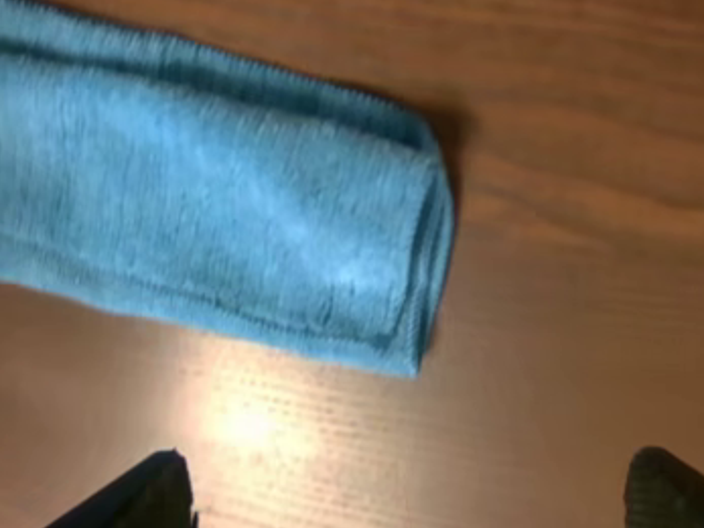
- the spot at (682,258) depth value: 0.25 m
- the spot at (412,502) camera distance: 0.29 m
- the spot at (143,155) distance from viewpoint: 0.28 m
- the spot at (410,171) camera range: 0.24 m
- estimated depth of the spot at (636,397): 0.26 m
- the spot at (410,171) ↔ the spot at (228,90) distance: 0.08 m
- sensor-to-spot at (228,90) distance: 0.27 m
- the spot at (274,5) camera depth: 0.26 m
